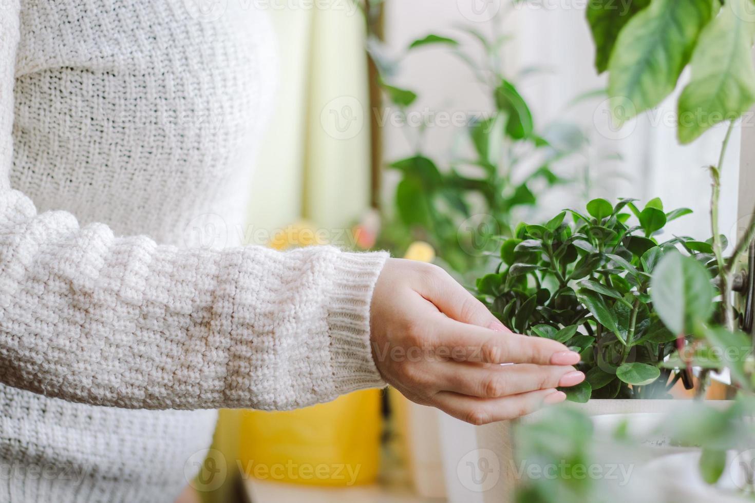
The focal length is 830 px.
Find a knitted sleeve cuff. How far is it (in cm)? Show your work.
Location: (353, 321)
Edges: (350, 390), (356, 253)
Size in pixels = √((356 - 350)² + (390 - 253)²) = 137 px
Actual size ≈ 8.9 cm
Distance = focal length × actual size / size in pixels = 830 × 8.9 / 137 = 53.9 cm
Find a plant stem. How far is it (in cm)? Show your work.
Location: (716, 235)
Edges: (729, 123), (729, 329)
Size in pixels = 329 - 123 = 206 px
Actual size ≈ 13.4 cm
Distance = focal length × actual size / size in pixels = 830 × 13.4 / 206 = 54.0 cm
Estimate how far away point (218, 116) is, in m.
0.694
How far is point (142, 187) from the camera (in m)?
0.701
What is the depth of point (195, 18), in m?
0.694
